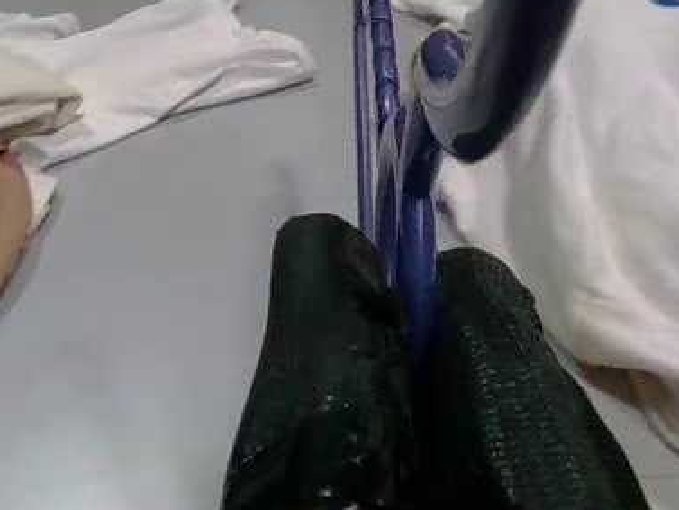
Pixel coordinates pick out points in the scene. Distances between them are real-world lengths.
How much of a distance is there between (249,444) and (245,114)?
39.8cm

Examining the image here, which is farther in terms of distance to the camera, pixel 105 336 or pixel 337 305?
pixel 105 336

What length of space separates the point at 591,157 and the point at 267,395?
10.68 inches

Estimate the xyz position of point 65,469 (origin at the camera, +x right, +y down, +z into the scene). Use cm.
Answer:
(-8.5, 6.7, 23.3)

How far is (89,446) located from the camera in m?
0.240

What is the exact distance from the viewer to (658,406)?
0.240 m

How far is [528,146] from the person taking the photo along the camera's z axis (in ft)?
1.083

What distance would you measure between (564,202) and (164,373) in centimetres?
16.7

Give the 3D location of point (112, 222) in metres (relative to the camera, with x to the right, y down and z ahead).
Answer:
(-0.108, -0.015, 0.348)

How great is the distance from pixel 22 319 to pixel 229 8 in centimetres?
37.2

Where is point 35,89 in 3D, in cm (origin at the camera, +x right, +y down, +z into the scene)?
(-16.6, -9.0, 39.2)

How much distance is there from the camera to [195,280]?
0.311 metres

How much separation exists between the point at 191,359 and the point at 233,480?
0.702ft

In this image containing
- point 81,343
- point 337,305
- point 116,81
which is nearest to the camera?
point 337,305

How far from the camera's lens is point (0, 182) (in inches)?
13.45

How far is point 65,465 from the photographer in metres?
0.234

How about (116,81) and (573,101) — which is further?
(116,81)

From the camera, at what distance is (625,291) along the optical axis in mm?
259

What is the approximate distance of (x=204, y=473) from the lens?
0.758 feet

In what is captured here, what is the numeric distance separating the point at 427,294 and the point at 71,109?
0.382 m

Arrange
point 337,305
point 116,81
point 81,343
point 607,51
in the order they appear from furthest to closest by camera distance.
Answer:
1. point 116,81
2. point 607,51
3. point 81,343
4. point 337,305

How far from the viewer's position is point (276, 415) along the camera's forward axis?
0.209ft
